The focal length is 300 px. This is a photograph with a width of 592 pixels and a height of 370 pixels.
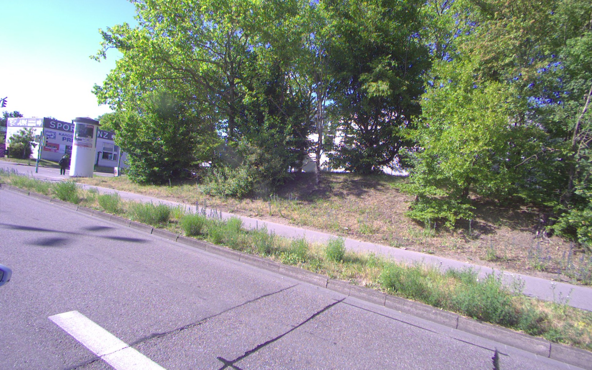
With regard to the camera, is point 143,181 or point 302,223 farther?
point 143,181

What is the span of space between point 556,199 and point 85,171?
83.3 ft

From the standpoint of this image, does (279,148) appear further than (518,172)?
Yes

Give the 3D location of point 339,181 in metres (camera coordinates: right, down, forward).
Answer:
(2.03, -0.55, 14.63)

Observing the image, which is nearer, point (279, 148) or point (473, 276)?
point (473, 276)

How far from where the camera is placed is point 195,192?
1490cm

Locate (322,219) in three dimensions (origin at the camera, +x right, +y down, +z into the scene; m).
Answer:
(0.86, 0.89, 10.50)

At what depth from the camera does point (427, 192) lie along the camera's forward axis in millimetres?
9609

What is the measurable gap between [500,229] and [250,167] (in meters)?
10.2

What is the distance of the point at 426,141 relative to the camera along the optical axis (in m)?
9.67

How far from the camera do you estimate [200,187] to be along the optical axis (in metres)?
15.3

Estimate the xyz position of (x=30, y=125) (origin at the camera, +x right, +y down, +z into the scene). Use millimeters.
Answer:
(-41458, -10126, 47345)

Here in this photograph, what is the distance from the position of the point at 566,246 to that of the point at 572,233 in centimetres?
85

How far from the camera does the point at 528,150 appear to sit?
30.1 feet

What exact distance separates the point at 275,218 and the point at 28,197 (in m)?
9.77

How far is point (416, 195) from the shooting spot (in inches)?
417

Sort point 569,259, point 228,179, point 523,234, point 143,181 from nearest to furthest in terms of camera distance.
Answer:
point 569,259 < point 523,234 < point 228,179 < point 143,181

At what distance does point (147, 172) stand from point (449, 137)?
1482 cm

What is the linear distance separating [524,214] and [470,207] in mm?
2153

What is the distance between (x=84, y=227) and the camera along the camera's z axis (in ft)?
25.0

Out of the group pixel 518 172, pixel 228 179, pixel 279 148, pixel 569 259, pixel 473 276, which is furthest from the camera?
pixel 279 148

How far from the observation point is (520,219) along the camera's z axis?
9659 mm

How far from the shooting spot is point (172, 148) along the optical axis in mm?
16210
